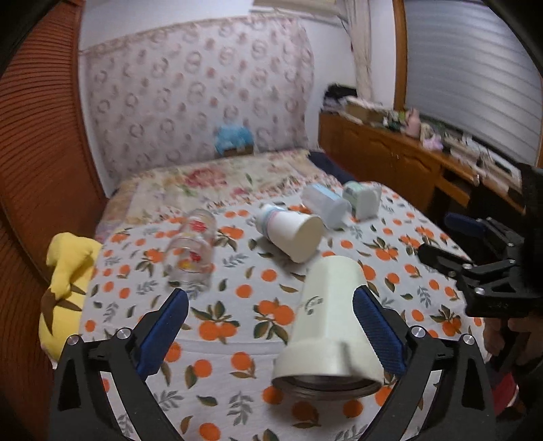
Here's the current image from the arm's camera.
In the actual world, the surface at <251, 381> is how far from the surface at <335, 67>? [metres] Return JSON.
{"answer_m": 2.68}
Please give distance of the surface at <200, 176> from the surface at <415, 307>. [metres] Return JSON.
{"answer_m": 1.25}
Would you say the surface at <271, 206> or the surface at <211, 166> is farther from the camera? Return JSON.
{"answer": "surface at <211, 166>"}
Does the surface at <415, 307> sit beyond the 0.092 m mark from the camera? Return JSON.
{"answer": true}
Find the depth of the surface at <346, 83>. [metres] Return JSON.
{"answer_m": 1.90}
